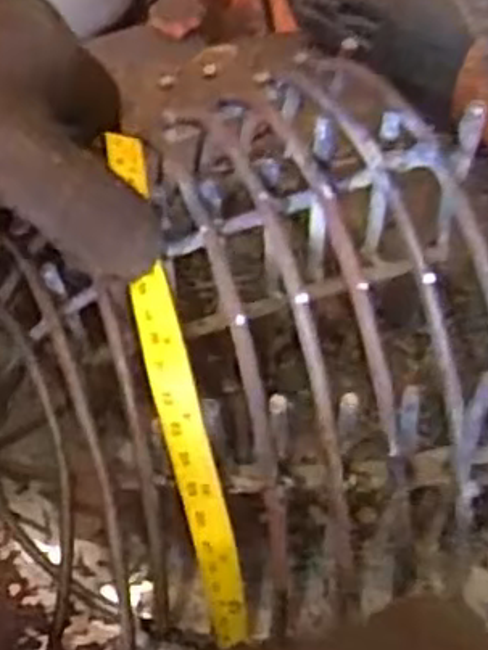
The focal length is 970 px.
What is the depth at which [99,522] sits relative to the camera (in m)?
0.381

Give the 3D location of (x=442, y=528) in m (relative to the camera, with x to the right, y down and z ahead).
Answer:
(0.074, 0.077, 0.367)

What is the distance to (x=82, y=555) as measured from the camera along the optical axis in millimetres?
373

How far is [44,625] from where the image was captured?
356 mm

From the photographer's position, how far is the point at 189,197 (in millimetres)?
333

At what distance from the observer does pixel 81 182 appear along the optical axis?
0.309 metres

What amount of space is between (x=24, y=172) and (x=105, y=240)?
0.107 feet

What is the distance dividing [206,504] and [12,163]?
12.3 centimetres

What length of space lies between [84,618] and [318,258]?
16.1 cm

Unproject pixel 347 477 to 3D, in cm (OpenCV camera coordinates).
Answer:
(3.3, 4.9, 31.3)

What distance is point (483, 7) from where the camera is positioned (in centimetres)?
39.2

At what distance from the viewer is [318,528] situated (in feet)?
1.245

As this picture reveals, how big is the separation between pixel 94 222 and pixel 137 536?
0.426 feet

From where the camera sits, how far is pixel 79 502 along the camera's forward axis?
1.258 ft

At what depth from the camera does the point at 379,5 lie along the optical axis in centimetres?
46.7

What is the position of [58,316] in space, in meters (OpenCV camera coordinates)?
(-0.064, -0.003, 0.337)
